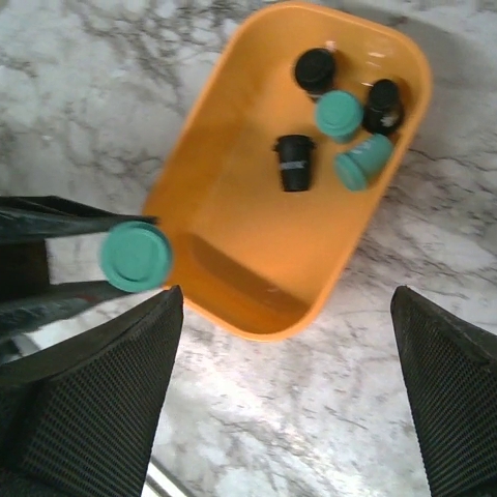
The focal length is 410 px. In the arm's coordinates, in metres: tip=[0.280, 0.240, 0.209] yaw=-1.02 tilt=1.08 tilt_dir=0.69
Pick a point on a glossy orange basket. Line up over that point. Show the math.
Glossy orange basket: pixel (262, 253)
Going straight down, the gripper lands at: (347, 314)
Error right in the picture ≈ -0.073 m
Error up in the picture ≈ 0.054 m
Picture right, in the arm's axes = (cos(yaw), sin(yaw)) = (cos(-1.02), sin(-1.02)) = (0.523, -0.852)
Picture up, in the arm's axes = (-sin(yaw), cos(yaw)) = (0.852, 0.523)
Move = error right × picture right + error up × picture up = -0.073 × (0.523, -0.852) + 0.054 × (0.852, 0.523) = (0.008, 0.090) m
Goal = tip + move = (0.280, 0.240) + (0.008, 0.090) = (0.288, 0.330) m
Distance to move = √(0.008² + 0.090²) = 0.090 m
Already lined up (within 0.02 m)? 0.090 ≥ 0.02, so no
